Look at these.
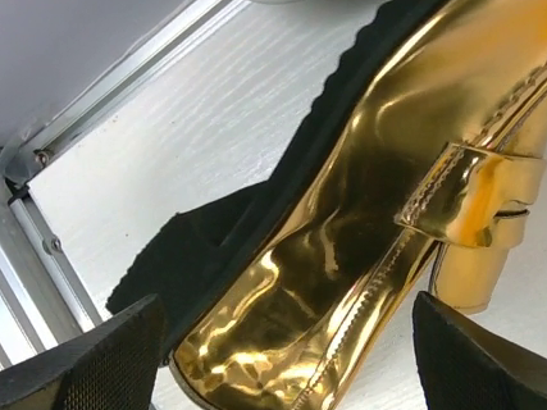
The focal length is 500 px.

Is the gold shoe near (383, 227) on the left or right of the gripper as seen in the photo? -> right
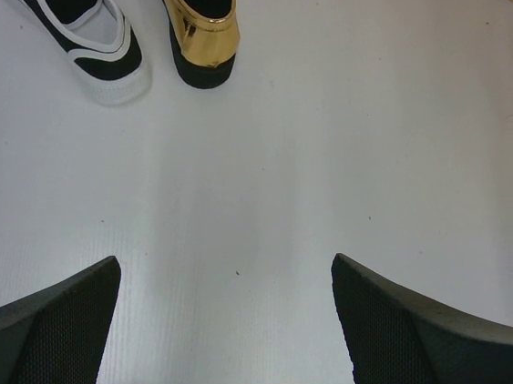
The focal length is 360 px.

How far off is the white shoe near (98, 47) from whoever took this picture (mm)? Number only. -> 335
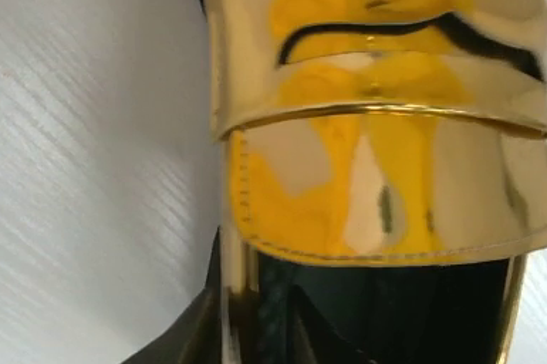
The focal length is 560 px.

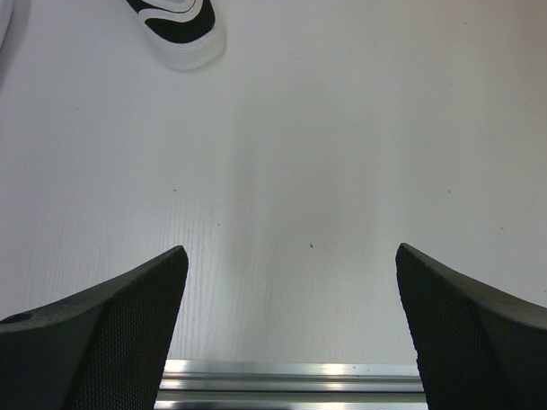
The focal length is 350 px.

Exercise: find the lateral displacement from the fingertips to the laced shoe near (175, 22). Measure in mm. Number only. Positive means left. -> 106
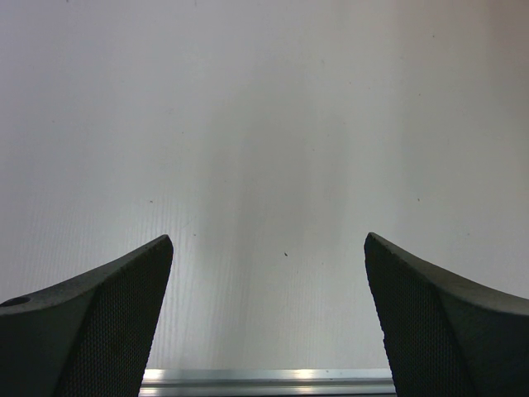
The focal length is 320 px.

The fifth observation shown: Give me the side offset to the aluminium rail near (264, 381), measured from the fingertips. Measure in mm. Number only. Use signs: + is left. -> 3
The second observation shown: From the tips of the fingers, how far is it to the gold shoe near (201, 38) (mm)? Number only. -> 294
